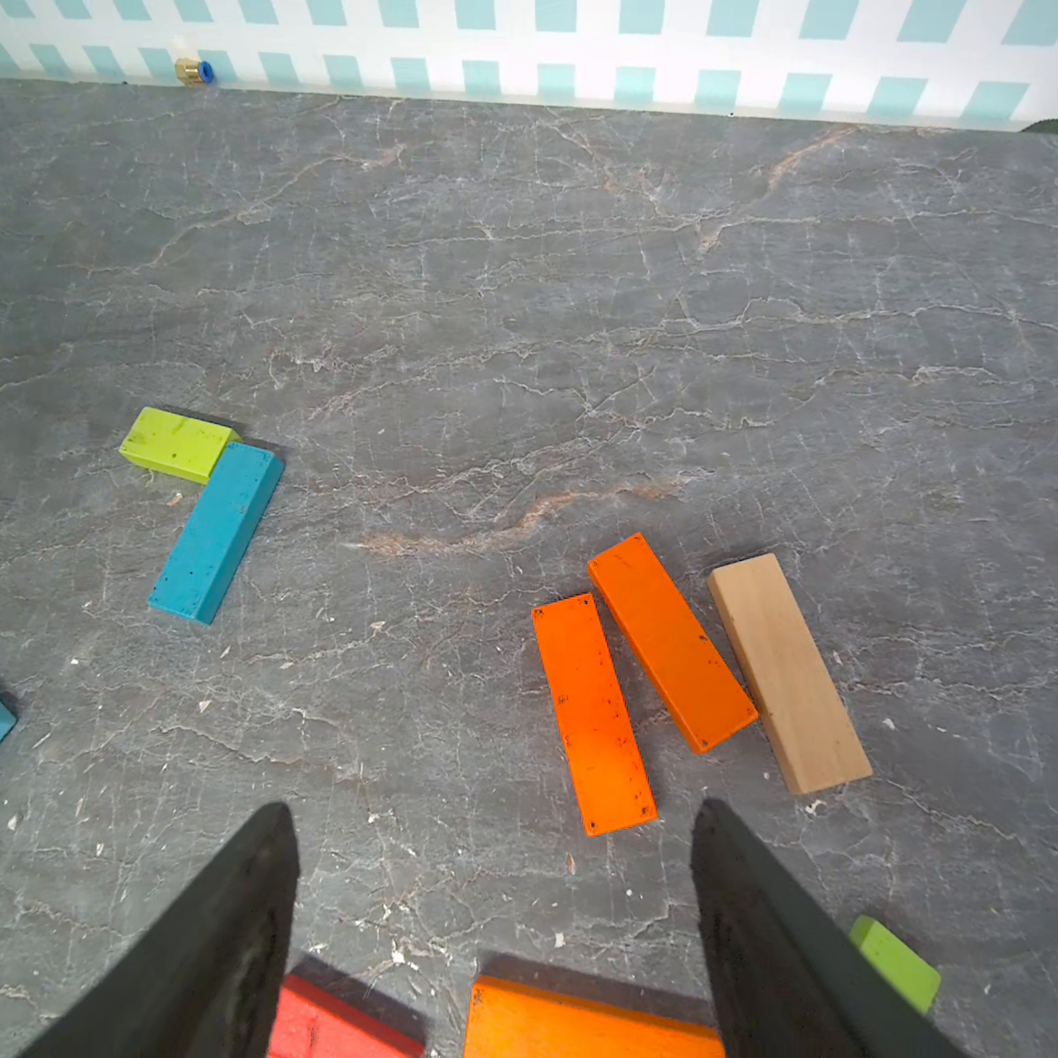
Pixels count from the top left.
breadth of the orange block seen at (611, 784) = 0.029 m.
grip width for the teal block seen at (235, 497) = 0.034 m.
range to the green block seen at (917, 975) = 0.207 m.
